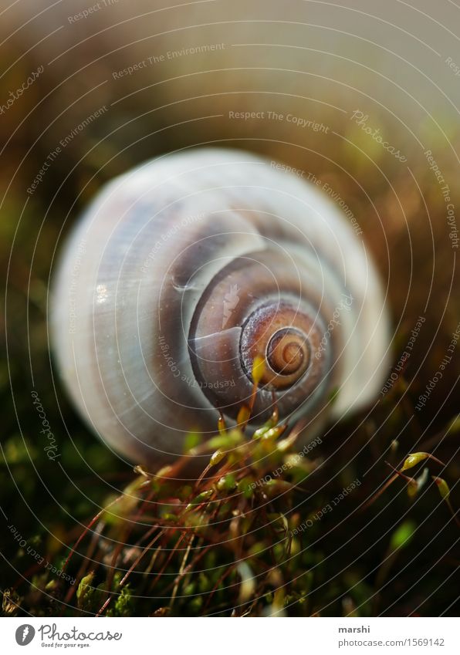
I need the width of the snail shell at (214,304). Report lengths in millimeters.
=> About 24 mm.
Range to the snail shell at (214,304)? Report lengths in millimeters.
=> About 66 mm.
